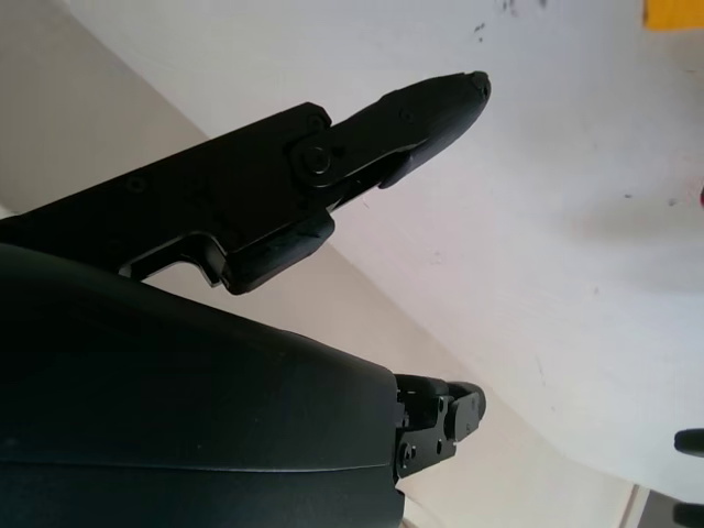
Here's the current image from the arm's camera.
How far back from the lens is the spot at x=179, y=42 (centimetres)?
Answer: Approximately 48.8 centimetres.
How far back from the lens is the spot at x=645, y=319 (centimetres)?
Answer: Approximately 38.8 centimetres.
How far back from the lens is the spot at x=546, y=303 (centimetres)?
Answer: Approximately 46.3 centimetres.
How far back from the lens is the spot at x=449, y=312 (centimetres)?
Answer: Approximately 64.3 centimetres.
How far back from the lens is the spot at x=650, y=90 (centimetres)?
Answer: Approximately 23.2 centimetres.
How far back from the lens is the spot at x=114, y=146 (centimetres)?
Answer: Approximately 62.6 centimetres.
